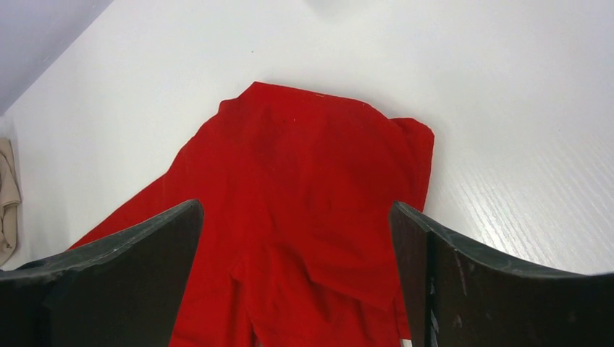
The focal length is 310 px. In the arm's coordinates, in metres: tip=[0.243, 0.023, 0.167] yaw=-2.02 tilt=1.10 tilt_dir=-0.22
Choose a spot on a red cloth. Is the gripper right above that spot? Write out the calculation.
Red cloth: pixel (311, 188)
Spot straight below the gripper: (363, 217)
Error right in the image: about -0.044 m
Error up in the image: about 0.027 m
Image right, in the arm's axes = (cos(yaw), sin(yaw)) = (cos(-2.02), sin(-2.02)) = (-0.434, -0.901)
Image up, in the arm's axes = (-sin(yaw), cos(yaw)) = (0.901, -0.434)
Move = error right * image right + error up * image up = -0.044 * (-0.434, -0.901) + 0.027 * (0.901, -0.434) = (0.043, 0.028) m
Goal = tip + move = (0.243, 0.023) + (0.043, 0.028) = (0.286, 0.051) m
Distance to move = sqrt(0.043^2 + 0.028^2) = 0.051 m
Lined up (within 0.02 m)? 0.051 >= 0.02, so no
